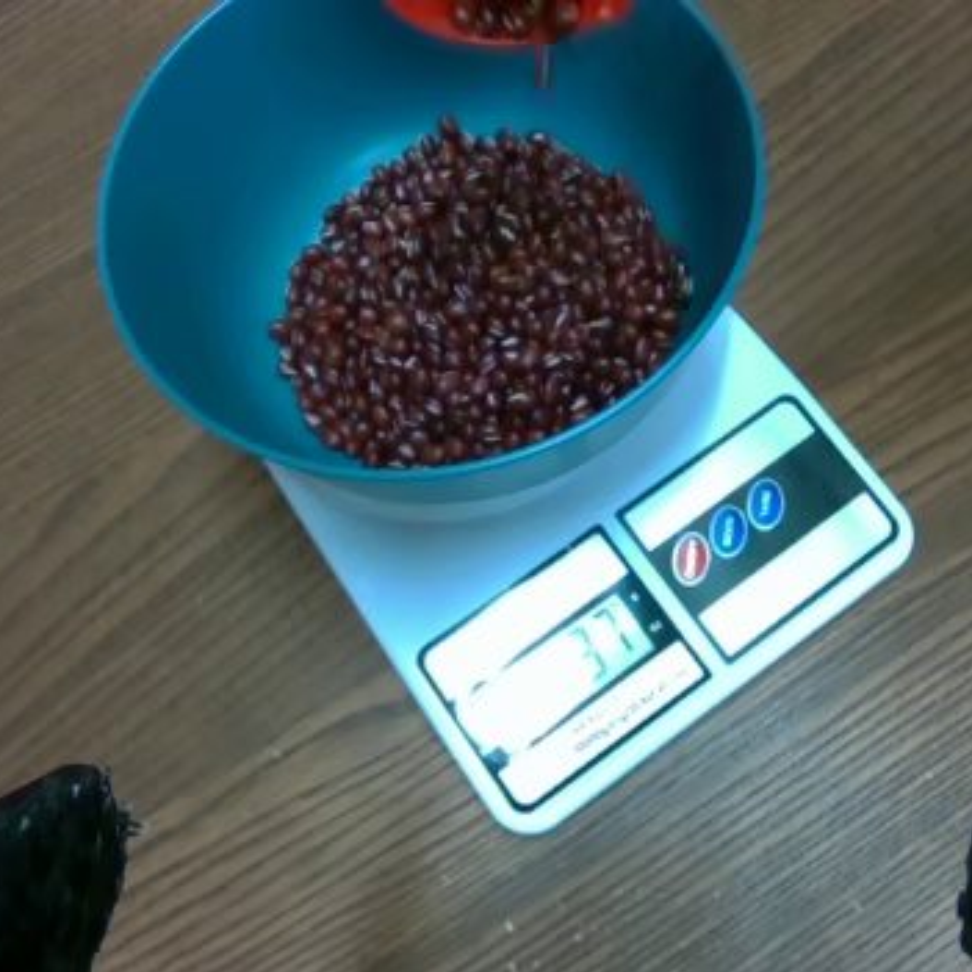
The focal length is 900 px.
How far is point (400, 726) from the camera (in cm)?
27.8
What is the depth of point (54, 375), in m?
0.332
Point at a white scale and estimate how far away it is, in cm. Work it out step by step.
Position in the image: (613, 624)
Edges: (391, 660), (808, 391)
Size in pixels = √((808 − 391)² + (660 − 391)²) = 496 px
Physical size ≈ 15.1 cm
Distance from the camera = focal length × physical size / size in pixels = 900 × 15.1 / 496 = 27.4 cm
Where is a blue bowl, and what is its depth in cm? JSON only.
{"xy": [433, 253], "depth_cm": 27.2}
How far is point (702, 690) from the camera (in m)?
0.260
